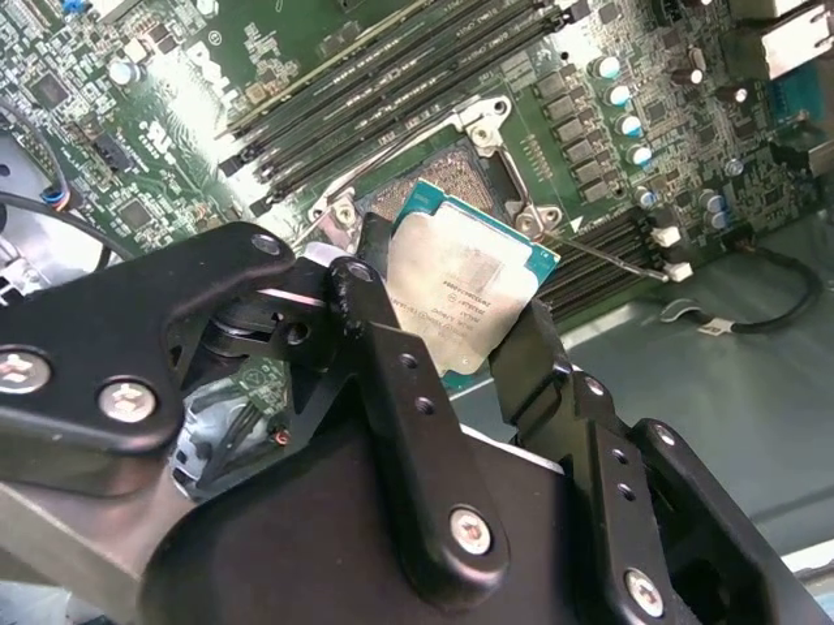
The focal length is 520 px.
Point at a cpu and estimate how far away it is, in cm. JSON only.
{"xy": [459, 291], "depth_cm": 14.2}
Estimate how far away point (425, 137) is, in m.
0.23
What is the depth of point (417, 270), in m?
0.14
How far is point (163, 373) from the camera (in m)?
0.07
